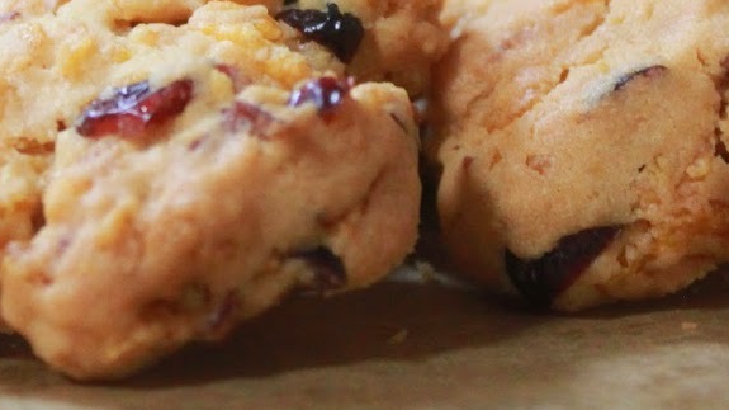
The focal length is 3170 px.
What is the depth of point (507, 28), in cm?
31.0
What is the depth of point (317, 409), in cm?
27.8
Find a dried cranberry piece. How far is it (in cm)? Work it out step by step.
Position in the image: (136, 108)
Endpoints: (77, 125), (194, 93)
Span in pixels = sqrt((194 - 77)^2 + (125 - 93)^2) = 121 px
True span: about 1.1 cm
Distance from the camera = focal length * true span / span in pixels = 3170 * 1.1 / 121 = 28.8 cm
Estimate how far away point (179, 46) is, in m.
0.292
